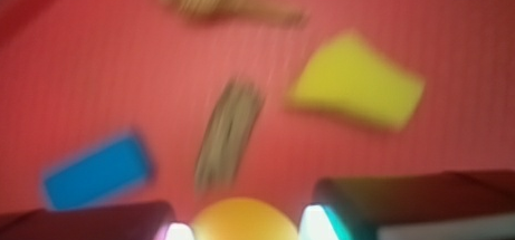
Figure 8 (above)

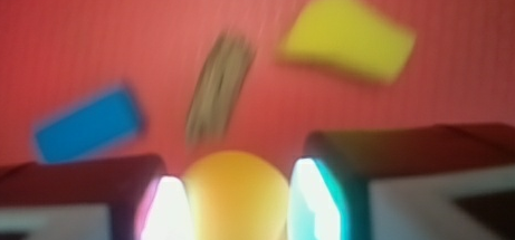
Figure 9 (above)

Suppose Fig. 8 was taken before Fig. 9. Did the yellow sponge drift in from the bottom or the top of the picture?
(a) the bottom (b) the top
a
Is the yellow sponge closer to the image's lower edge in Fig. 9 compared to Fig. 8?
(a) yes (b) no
b
